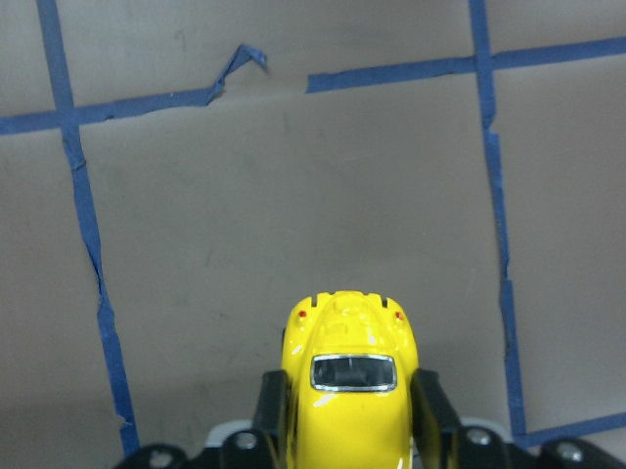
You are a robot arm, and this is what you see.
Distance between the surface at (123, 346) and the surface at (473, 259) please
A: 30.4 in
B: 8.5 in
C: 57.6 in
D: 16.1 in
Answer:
B
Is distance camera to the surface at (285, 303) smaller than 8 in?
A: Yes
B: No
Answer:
B
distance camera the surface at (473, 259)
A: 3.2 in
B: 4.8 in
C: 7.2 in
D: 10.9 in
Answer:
D
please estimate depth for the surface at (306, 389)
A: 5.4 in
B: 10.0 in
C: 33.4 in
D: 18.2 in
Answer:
A
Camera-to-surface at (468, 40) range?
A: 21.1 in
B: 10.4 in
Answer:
B
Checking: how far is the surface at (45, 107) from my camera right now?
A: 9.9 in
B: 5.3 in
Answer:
A
